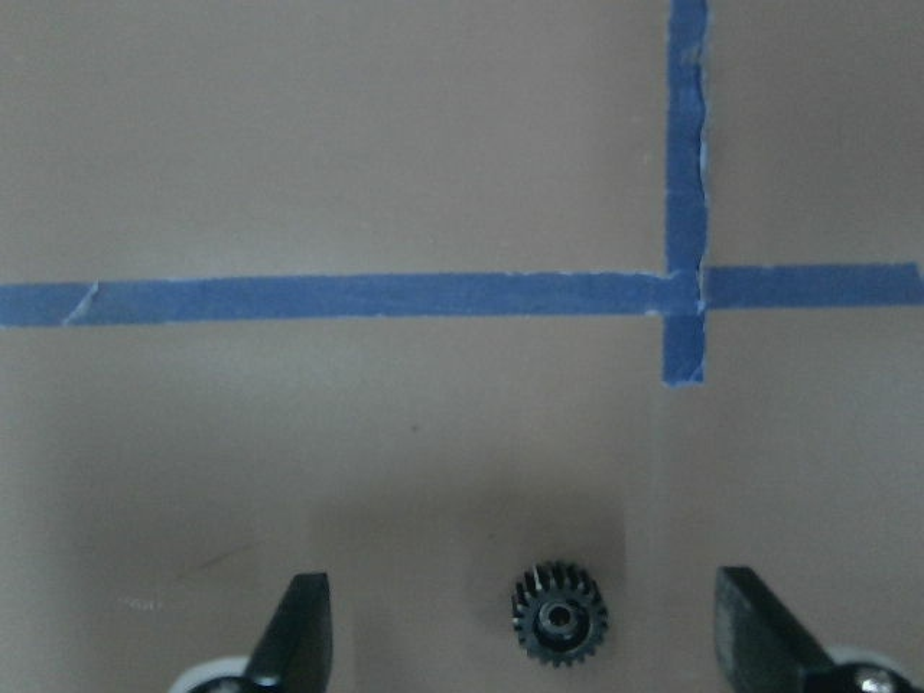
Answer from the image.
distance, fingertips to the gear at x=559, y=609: 1.1 cm.
